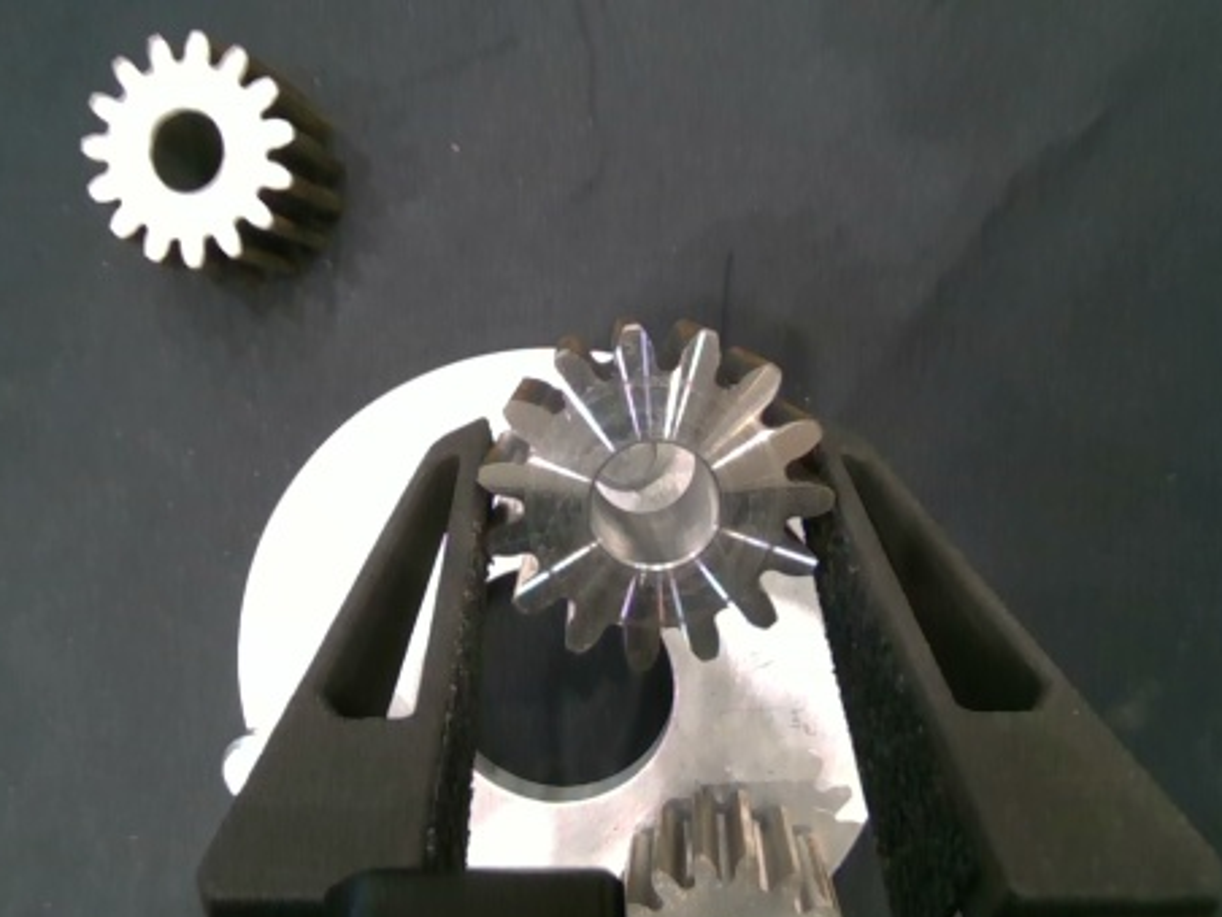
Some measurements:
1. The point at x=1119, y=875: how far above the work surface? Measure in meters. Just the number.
0.116
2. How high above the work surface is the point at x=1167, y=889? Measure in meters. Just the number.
0.117
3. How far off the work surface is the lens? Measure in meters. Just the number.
0.181
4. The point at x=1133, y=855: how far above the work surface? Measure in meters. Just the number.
0.114
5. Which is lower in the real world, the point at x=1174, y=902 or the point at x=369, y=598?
point at x=369, y=598
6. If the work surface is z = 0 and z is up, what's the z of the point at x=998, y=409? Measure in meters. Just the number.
0.000
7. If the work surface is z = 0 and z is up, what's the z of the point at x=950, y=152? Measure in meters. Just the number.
0.000
